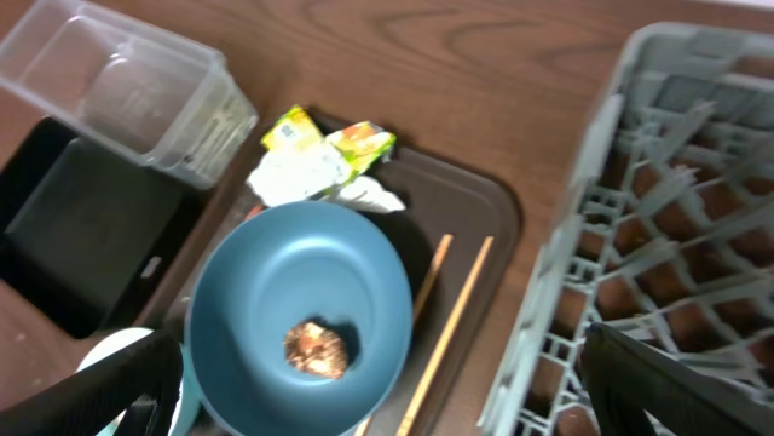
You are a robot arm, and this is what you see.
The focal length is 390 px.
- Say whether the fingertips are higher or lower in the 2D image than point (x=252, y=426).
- higher
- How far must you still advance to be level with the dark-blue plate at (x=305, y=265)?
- roughly 260 mm
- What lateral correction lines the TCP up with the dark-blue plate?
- 79 mm to the left
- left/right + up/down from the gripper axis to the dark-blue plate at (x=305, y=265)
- 79 mm to the left and 135 mm down
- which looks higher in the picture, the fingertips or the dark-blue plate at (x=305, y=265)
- the dark-blue plate at (x=305, y=265)
